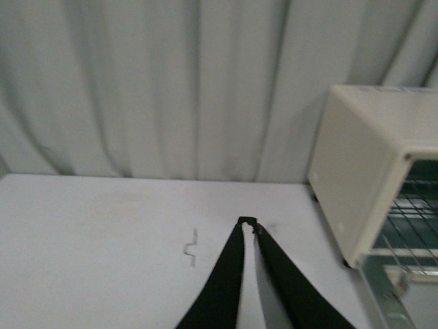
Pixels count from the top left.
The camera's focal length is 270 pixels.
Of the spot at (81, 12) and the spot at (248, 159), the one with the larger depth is the spot at (248, 159).
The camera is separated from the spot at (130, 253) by 399mm.
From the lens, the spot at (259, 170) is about 518mm away.
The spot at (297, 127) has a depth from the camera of 455mm.
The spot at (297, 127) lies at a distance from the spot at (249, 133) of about 79mm.
